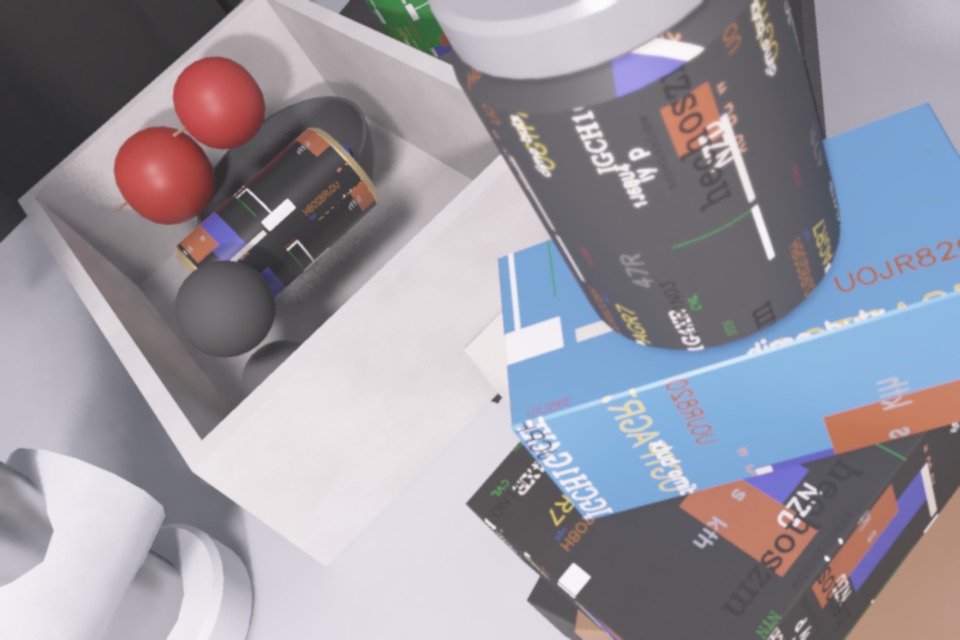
### If I'm looking through this camera, how far away is the box at (x=772, y=379)?
26.0 cm

### Distance between the surface at (x=150, y=125) and the can at (x=286, y=212) please
23.3 cm

### Give the depth of the surface at (x=551, y=148) relative to the camera.
20.3 cm

### Based on this photo, what's the distance between the surface at (x=414, y=181) and the box at (x=772, y=379)?
49.1 cm

### Identify whichever of the surface at (x=414, y=181) and the can at (x=286, y=212) lies farther from the camera.
the surface at (x=414, y=181)

### Is the surface at (x=389, y=471) further back in the scene than the surface at (x=150, y=125)? Answer yes or no.
no

### Please report the distance between the lens and the ball at (x=225, y=308).
52.4 cm

